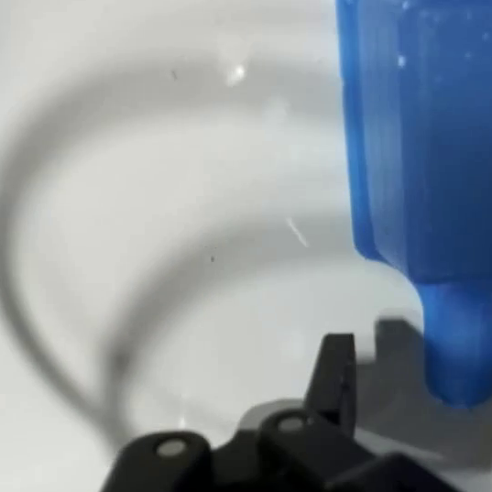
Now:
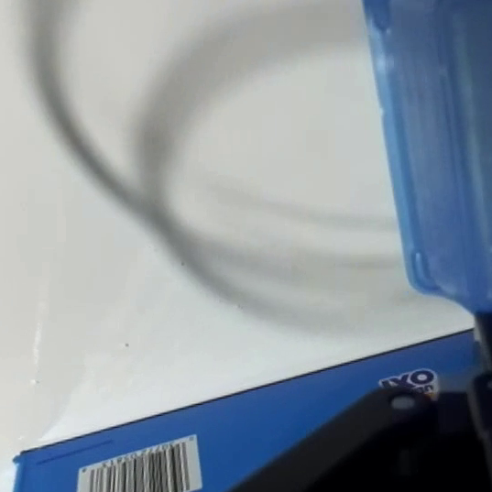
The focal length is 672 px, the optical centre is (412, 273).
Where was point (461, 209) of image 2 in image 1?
moved
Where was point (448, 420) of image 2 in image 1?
on the gripper
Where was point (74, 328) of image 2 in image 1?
hidden
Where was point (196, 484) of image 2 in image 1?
out of view
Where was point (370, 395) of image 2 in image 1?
on the gripper
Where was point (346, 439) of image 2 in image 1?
on the gripper
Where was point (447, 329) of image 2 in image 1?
out of view
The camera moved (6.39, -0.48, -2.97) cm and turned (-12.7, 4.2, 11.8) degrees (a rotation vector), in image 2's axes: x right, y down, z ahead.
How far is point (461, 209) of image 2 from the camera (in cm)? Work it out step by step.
Match in image 1: it moved, so can't triangulate
Estimated depth ≈ 11.8 cm
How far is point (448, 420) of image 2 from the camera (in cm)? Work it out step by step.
Match in image 1: it moves with the camera, so can't triangulate
Estimated depth ≈ 12.4 cm
